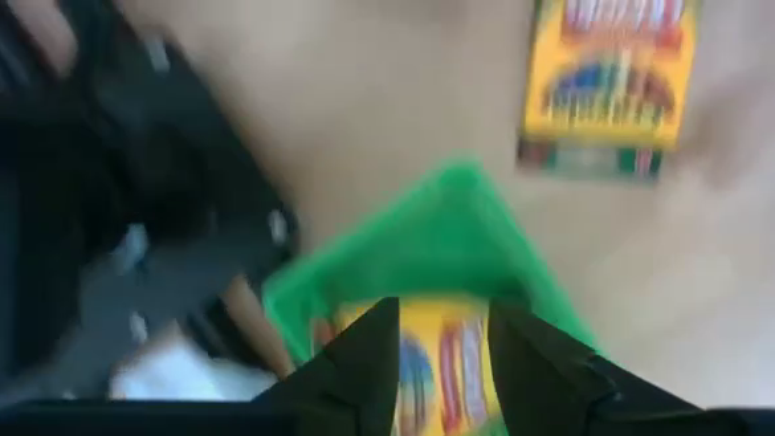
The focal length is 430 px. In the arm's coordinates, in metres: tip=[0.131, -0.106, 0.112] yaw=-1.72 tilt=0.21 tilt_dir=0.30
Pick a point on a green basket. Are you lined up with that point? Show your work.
Green basket: at (444, 244)
Going straight down, the gripper lands at: (443, 244)
Error right in the image ~ 0.000 m
Error up in the image ~ 0.000 m
Image right, in the arm's axes = (cos(yaw), sin(yaw)) = (cos(-1.72), sin(-1.72)) = (-0.149, -0.989)
Image up, in the arm's axes = (-sin(yaw), cos(yaw)) = (0.989, -0.149)
Move = error right * image right + error up * image up = 0.000 * (-0.149, -0.989) + 0.000 * (0.989, -0.149) = (0.000, 0.000) m
New position = tip + move = (0.131, -0.106) + (0.000, 0.000) = (0.131, -0.106) m
Length of the move = sqrt(0.000**2 + 0.000**2) = 0.000 m
Lined up (within 0.02 m)? 0.000 < 0.02, so yes
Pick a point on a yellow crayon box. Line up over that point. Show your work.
Yellow crayon box: at (612, 53)
Going straight down, the gripper lands at: (443, 244)
Error right in the image ~ 0.076 m
Error up in the image ~ 0.091 m
Image right, in the arm's axes = (cos(yaw), sin(yaw)) = (cos(-1.72), sin(-1.72)) = (-0.149, -0.989)
Image up, in the arm's axes = (-sin(yaw), cos(yaw)) = (0.989, -0.149)
Move = error right * image right + error up * image up = 0.076 * (-0.149, -0.989) + 0.091 * (0.989, -0.149) = (0.079, -0.089) m
New position = tip + move = (0.131, -0.106) + (0.079, -0.089) = (0.210, -0.195) m
Length of the move = sqrt(0.079**2 + (-0.089)**2) = 0.119 m
Already lined up (within 0.02 m)? 0.119 >= 0.02, so no
